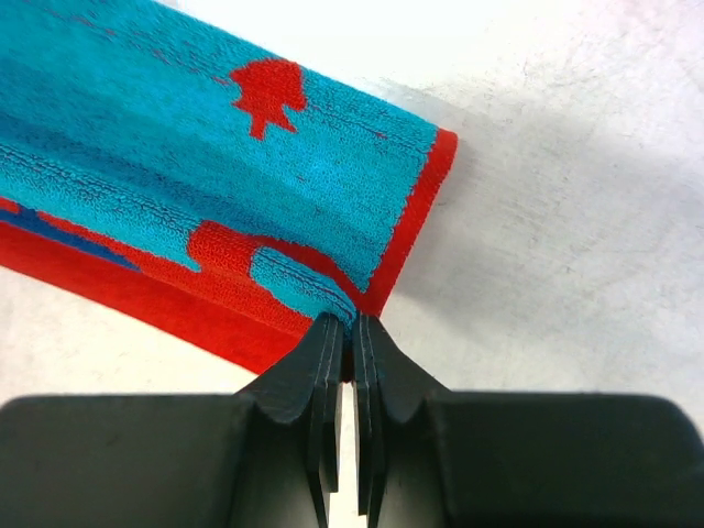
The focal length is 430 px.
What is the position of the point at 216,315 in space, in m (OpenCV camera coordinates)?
(-0.058, 0.023, 0.187)

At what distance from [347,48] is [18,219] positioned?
15.1 cm

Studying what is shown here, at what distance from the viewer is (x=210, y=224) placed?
0.15m

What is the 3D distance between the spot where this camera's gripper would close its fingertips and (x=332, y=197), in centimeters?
4.6

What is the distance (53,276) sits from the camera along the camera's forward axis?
19.4 centimetres

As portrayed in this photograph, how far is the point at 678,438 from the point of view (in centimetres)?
3.0

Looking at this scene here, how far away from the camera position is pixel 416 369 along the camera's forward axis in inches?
3.60

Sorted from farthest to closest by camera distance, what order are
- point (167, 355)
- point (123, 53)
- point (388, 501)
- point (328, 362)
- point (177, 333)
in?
point (167, 355) > point (177, 333) > point (123, 53) > point (328, 362) > point (388, 501)

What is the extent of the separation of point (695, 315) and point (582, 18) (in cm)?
13.5

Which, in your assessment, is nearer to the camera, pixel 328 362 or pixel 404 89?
pixel 328 362

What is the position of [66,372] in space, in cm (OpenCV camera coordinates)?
(-15.6, 6.1, 23.7)

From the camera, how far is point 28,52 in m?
0.16

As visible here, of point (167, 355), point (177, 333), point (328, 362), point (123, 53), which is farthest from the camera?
point (167, 355)

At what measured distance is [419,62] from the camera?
6.46 inches

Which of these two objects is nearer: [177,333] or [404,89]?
[404,89]

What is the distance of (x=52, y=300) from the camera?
0.723ft

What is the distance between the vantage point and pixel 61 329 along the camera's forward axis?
0.23 metres

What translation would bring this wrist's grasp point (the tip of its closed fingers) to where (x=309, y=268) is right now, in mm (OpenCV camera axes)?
(-11, -16, 5)

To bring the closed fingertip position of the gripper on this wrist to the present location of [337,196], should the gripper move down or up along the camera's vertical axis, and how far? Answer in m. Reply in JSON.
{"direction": "up", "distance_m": 0.044}

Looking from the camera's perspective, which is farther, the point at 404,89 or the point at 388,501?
the point at 404,89

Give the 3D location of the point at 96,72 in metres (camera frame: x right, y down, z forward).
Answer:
(-0.096, -0.072, 0.162)

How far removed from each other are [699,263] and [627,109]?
0.243ft

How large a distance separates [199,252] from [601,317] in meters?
0.17

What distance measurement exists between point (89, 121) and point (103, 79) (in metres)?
0.02

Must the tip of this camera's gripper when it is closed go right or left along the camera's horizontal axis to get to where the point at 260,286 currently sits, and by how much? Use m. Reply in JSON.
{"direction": "left", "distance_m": 0.028}

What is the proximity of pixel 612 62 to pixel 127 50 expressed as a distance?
18.0 centimetres

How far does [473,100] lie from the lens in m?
0.17
